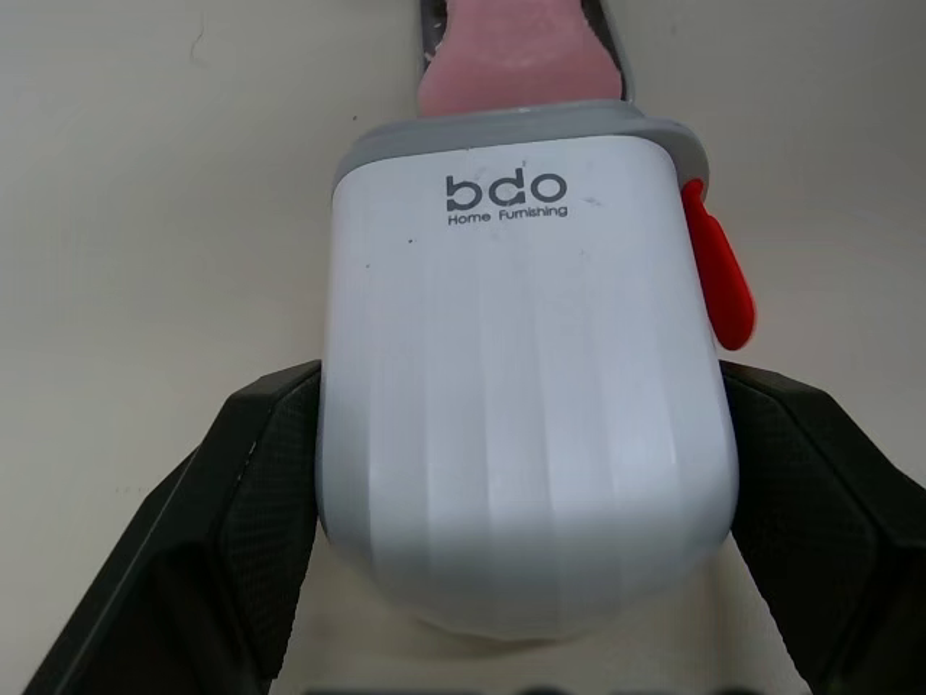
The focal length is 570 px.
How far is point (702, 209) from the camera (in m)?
0.102
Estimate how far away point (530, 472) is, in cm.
7.0
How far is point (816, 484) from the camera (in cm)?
6.6
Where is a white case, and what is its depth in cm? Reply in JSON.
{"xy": [528, 462], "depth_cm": 7.1}
